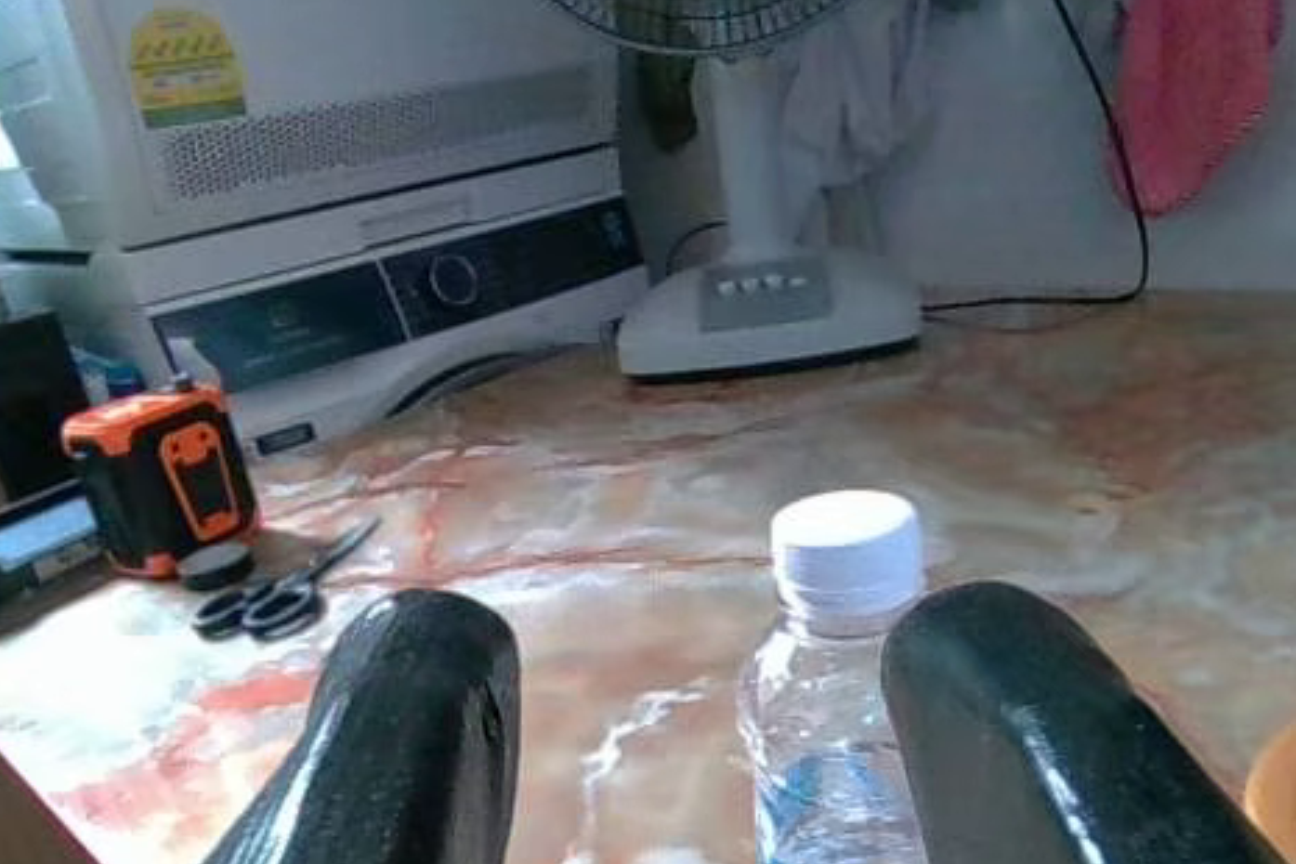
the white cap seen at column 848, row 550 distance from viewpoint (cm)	21.6
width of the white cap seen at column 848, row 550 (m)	0.029
